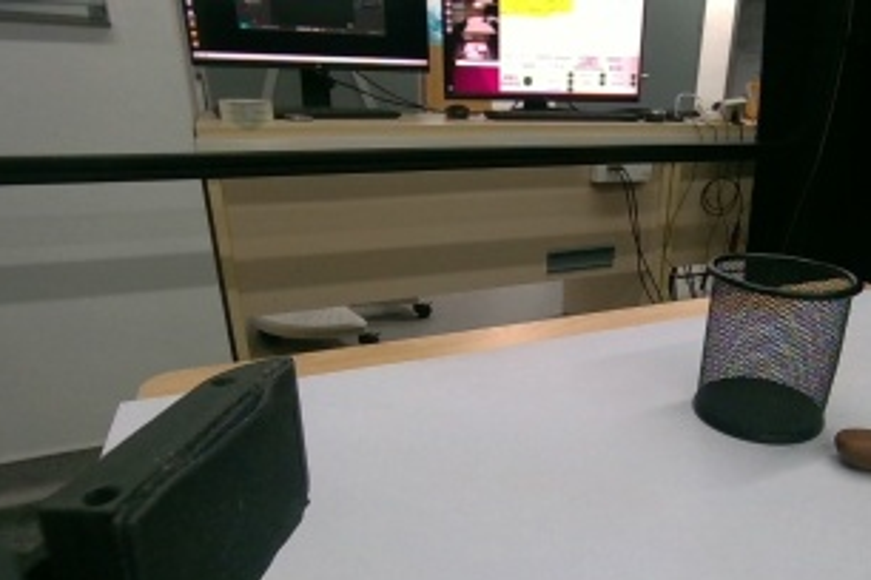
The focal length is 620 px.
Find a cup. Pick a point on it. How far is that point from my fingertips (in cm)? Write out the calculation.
Where the fingertips would meet: pixel (587, 376), depth ≈ 11.2 cm
Cup: pixel (778, 294), depth ≈ 33.8 cm
Ahead = object depth − fingertip depth = 33.8 − 11.2 = 22.6 cm
Right of the fingertips ≈ 12.7 cm
Down from the fingertips ≈ -3.2 cm
Total distance = √(ahead² + right² + down²) = √(22.6² + 12.7² + (-3.2)²) = 26.1 cm
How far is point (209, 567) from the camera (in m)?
0.065
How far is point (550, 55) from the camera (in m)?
1.791
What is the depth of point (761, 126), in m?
1.495
